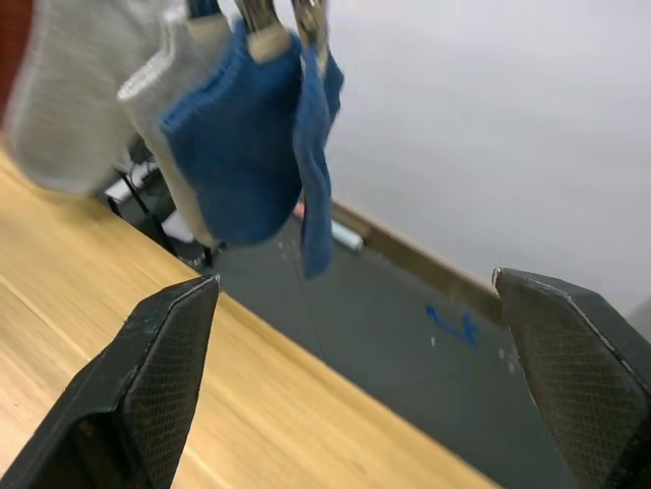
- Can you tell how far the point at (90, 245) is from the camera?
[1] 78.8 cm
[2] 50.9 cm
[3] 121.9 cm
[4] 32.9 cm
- [4]
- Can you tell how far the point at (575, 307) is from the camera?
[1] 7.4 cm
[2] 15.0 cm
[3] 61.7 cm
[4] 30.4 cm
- [1]
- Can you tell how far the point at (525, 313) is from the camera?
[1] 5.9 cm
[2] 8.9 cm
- [2]
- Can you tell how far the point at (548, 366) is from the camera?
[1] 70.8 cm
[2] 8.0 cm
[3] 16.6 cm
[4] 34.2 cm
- [2]
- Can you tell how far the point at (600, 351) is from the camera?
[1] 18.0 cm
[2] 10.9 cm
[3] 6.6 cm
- [3]
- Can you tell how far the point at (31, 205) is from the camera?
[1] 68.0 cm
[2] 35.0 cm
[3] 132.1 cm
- [2]
